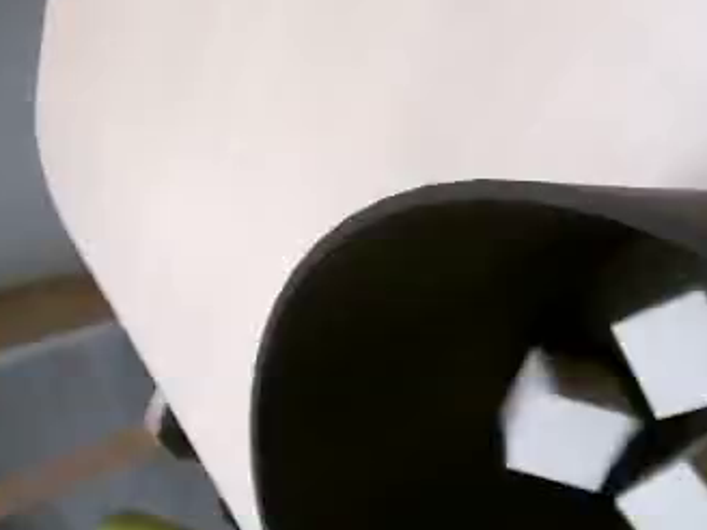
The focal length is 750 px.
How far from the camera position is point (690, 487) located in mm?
177

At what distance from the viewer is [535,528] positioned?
211 millimetres

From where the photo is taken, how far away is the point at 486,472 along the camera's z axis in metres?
0.210

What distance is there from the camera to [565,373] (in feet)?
0.654

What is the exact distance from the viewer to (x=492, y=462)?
211mm

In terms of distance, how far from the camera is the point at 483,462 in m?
0.209

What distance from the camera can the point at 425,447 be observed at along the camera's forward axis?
7.81 inches

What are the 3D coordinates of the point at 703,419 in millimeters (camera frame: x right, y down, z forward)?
(84, 38, 190)

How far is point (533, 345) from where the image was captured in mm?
205

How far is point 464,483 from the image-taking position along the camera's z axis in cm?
20.6
